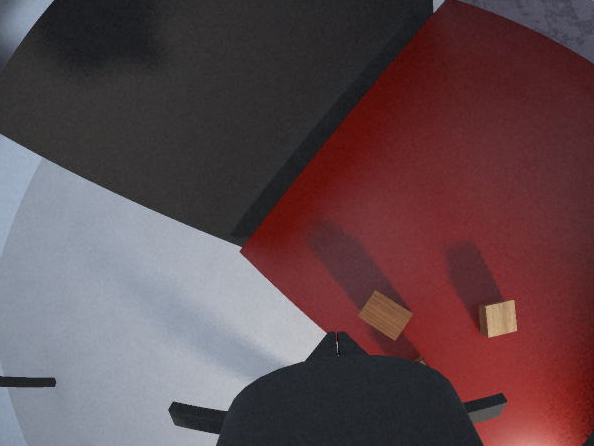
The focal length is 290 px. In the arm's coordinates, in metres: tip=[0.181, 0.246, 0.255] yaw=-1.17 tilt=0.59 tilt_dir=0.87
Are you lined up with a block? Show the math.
Block: pixel (385, 315)
Spot straight below the gripper: (379, 315)
Error right in the picture ≈ 0.008 m
Error up in the picture ≈ -0.001 m
Picture right, in the arm's axes = (cos(yaw), sin(yaw)) = (cos(-1.17), sin(-1.17)) = (0.390, -0.921)
Picture up, in the arm's axes = (-sin(yaw), cos(yaw)) = (0.921, 0.390)
Move = error right × picture right + error up × picture up = 0.008 × (0.390, -0.921) + (-0.001) × (0.921, 0.390) = (0.002, -0.008) m
Goal = tip + move = (0.181, 0.246) + (0.002, -0.008) = (0.183, 0.238) m
Length of the move = √(0.002² + (-0.008)²) = 0.008 m
Lined up (within 0.02 m)? 0.008 < 0.02, so yes
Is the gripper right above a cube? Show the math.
Cube: pixel (497, 318)
Spot straight below the gripper: (379, 315)
Error right in the picture ≈ 0.180 m
Error up in the picture ≈ -0.022 m
Picture right, in the arm's axes = (cos(yaw), sin(yaw)) = (cos(-1.17), sin(-1.17)) = (0.390, -0.921)
Picture up, in the arm's axes = (-sin(yaw), cos(yaw)) = (0.921, 0.390)
Move = error right × picture right + error up × picture up = 0.180 × (0.390, -0.921) + (-0.022) × (0.921, 0.390) = (0.050, -0.174) m
Goal = tip + move = (0.181, 0.246) + (0.050, -0.174) = (0.231, 0.072) m
Length of the move = √(0.050² + (-0.174)²) = 0.181 m
Lined up (within 0.02 m)? 0.181 ≥ 0.02, so no
